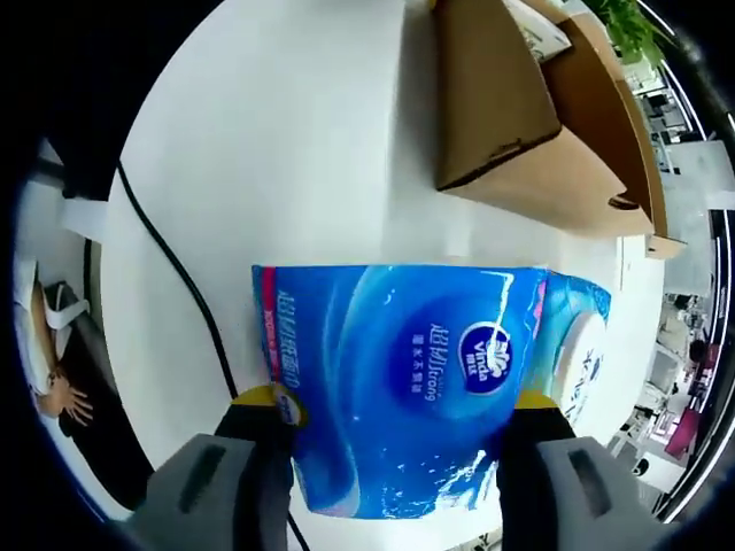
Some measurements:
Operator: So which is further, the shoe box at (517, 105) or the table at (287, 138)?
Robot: The table.
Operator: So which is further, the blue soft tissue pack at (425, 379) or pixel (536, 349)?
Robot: Pixel (536, 349).
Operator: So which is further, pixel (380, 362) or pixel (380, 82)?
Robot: Pixel (380, 82).
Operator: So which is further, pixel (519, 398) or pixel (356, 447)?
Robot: Pixel (519, 398).
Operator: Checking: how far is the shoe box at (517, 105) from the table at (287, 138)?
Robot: Around 117 millimeters.
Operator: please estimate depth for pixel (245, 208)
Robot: Around 110 millimeters.
